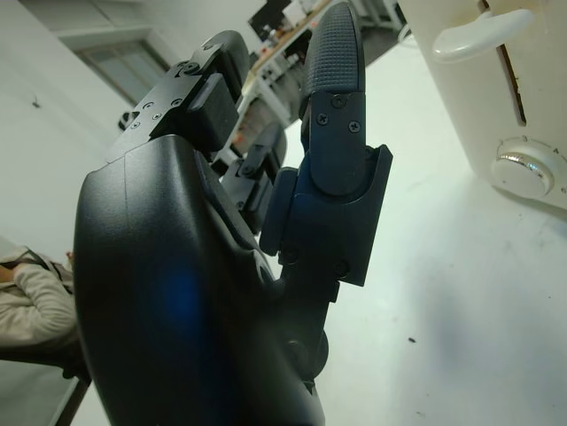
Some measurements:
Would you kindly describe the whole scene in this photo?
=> A robotic hand with jointed fingers reaches over a pale tabletop, seen at a tilted angle. A cream-coloured appliance with a lever and a round dial stands at the upper right. Behind the hand is a room with a cluttered desk and a window, and part of a seated person shows at the left edge.
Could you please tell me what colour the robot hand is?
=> Black
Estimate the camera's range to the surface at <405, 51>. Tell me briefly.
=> The camera depth at the surface at <405, 51> is 476 millimeters.
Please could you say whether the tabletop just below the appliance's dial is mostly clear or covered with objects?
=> Mostly clear
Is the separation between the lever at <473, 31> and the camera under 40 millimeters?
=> No
